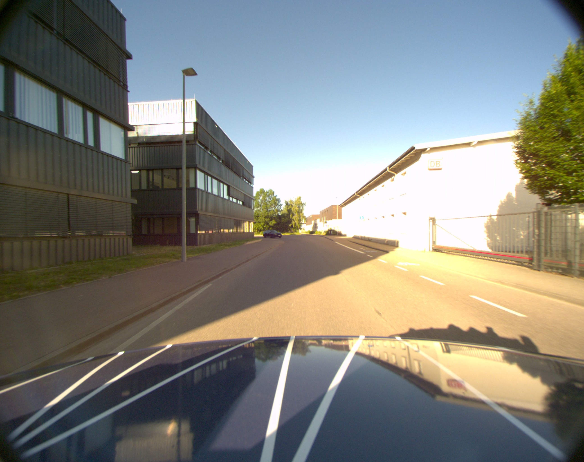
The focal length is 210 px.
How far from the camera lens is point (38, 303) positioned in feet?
15.2

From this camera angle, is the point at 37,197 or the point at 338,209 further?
the point at 338,209

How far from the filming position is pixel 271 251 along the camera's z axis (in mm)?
16467

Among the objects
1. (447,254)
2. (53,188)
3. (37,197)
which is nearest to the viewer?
(37,197)

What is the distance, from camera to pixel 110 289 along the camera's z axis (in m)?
5.67

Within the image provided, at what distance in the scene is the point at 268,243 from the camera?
25115 mm

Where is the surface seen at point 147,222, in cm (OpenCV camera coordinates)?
(-1152, -87, 1618)

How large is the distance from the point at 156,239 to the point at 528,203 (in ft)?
83.9

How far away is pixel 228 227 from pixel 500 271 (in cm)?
2026

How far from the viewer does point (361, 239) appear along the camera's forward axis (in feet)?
91.4

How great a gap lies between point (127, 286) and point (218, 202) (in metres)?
14.4

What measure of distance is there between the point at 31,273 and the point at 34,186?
8.92ft

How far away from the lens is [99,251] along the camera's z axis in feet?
27.7

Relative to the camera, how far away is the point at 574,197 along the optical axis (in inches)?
238

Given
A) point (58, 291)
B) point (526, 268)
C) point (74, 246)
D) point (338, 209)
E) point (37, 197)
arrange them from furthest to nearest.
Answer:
point (338, 209) → point (526, 268) → point (74, 246) → point (37, 197) → point (58, 291)

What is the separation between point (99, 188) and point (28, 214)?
2.58 metres

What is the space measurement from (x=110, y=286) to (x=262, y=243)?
1862 cm

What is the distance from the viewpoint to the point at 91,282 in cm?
620

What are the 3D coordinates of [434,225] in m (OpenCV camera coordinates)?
(8.85, -0.51, 12.87)

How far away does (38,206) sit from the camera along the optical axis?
6510 millimetres

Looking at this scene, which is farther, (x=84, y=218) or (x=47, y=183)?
(x=84, y=218)

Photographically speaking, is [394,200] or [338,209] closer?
[394,200]

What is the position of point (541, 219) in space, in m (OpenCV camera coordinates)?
(7.96, -0.44, 6.57)
